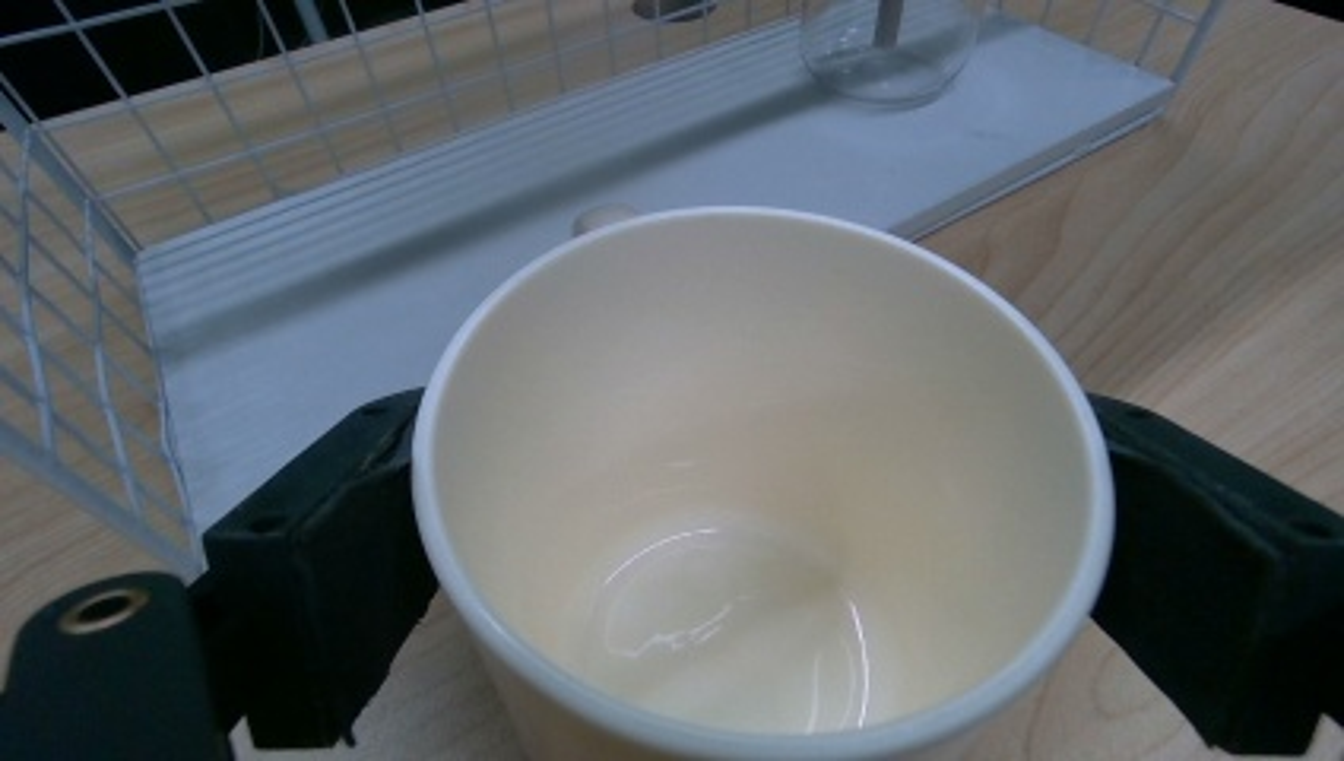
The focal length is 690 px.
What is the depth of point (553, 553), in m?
0.116
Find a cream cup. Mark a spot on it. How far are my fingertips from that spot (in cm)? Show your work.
Where the fingertips would meet: pixel (730, 426), depth: about 11.4 cm
Cream cup: pixel (762, 512), depth: about 14.5 cm
Ahead = object depth - fingertip depth = 14.5 - 11.4 = 3.1 cm
Right of the fingertips: about 0.9 cm
Down from the fingertips: about 2.0 cm
Straight-line distance = sqrt(ahead^2 + right^2 + down^2) = sqrt(3.1^2 + 0.9^2 + 2.0^2) = 3.8 cm
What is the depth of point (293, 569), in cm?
6.2
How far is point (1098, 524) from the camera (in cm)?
7.1
